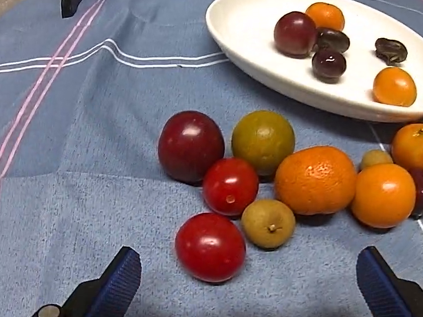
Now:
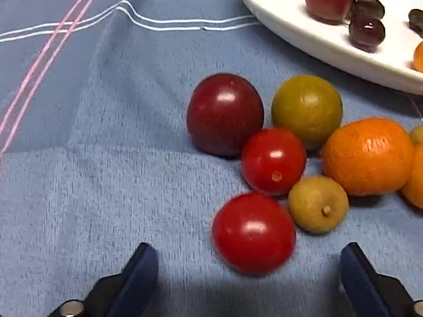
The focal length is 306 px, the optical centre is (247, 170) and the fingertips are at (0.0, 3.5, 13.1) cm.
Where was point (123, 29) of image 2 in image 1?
[107, 66]
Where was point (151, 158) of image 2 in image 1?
[128, 184]
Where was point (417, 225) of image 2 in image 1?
[366, 241]
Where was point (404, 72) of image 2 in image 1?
[358, 103]
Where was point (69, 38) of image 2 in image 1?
[60, 73]
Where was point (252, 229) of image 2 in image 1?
[207, 243]
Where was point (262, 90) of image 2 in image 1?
[226, 124]
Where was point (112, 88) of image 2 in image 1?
[96, 123]
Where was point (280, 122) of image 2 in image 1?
[237, 152]
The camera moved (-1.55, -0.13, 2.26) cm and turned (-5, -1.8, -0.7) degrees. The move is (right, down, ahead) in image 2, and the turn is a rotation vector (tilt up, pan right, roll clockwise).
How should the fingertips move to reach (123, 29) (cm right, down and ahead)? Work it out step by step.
Same point in image 1: (107, 66)
Lens distortion: too large to triangulate
Depth ~ 19.3 cm
Right of the camera ~ -9.1 cm
Down from the camera ~ -10.3 cm
Offset = (right, down, depth) - fingertips = (-9.1, -10.3, 19.3) - (0.0, 3.5, 13.1) = (-9.1, -13.8, 6.2) cm
If I closed now, would that point be between the fingertips? no
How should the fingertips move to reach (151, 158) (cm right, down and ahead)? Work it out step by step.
Same point in image 1: (128, 184)
Lens distortion: too large to triangulate
Depth ~ 13.6 cm
Right of the camera = (x - centre x) * depth / focal length = (151 - 247) * 13.6 / 306 = -4.3 cm
Down from the camera = (y - centre y) * depth / focal length = (158 - 170) * 13.6 / 306 = -0.5 cm
Offset = (right, down, depth) - fingertips = (-4.3, -0.5, 13.6) - (0.0, 3.5, 13.1) = (-4.3, -4.0, 0.5) cm
If I closed now, would that point be between the fingertips? no
